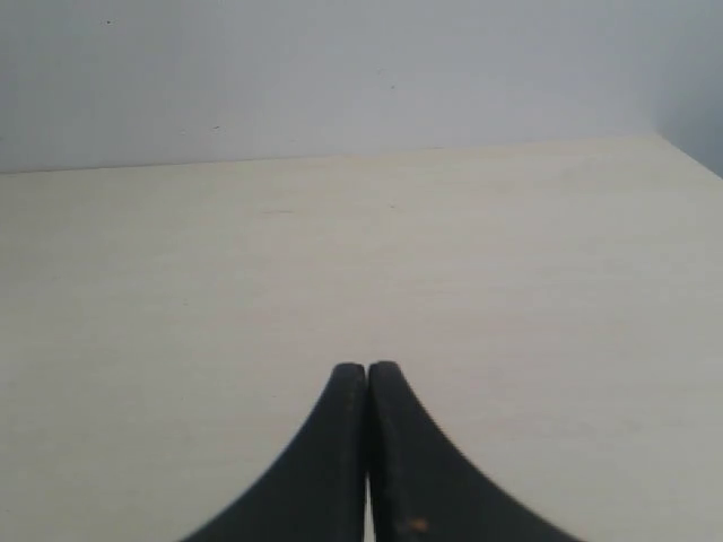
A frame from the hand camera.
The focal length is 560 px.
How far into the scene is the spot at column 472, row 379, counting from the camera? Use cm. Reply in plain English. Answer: From the lens, the spot at column 472, row 379 is about 37 cm away.
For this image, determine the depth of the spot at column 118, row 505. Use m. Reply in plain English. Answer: The spot at column 118, row 505 lies at roughly 0.30 m from the camera.
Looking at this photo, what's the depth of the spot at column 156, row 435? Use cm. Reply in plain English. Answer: The spot at column 156, row 435 has a depth from the camera of 34 cm.
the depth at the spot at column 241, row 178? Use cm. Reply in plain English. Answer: The spot at column 241, row 178 sits 64 cm from the camera.
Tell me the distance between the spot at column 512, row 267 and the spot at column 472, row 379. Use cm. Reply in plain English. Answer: Measured in 3D, the distance from the spot at column 512, row 267 to the spot at column 472, row 379 is 14 cm.
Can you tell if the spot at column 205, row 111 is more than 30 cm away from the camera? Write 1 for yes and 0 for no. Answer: 1
